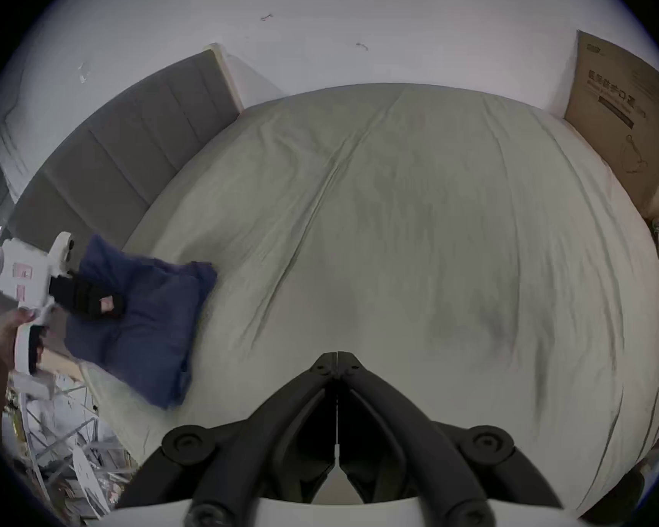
Q: Pick the nearer of the point at (x=403, y=226) and the point at (x=442, y=96). Answer in a sentence.
A: Between the point at (x=403, y=226) and the point at (x=442, y=96), the one more in the foreground is the point at (x=403, y=226).
Q: am i right that the point at (x=157, y=242) is further from camera than the point at (x=313, y=252)
A: Yes
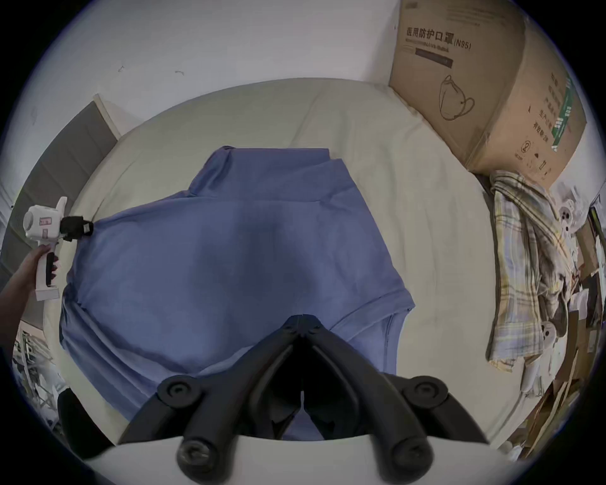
Q: Pick the nearer of the point at (x=313, y=281) and the point at (x=362, y=185). Answer in a sentence.
A: Between the point at (x=313, y=281) and the point at (x=362, y=185), the one more in the foreground is the point at (x=313, y=281).
Q: am i right that the point at (x=209, y=193) is further from camera than the point at (x=353, y=236)
A: Yes
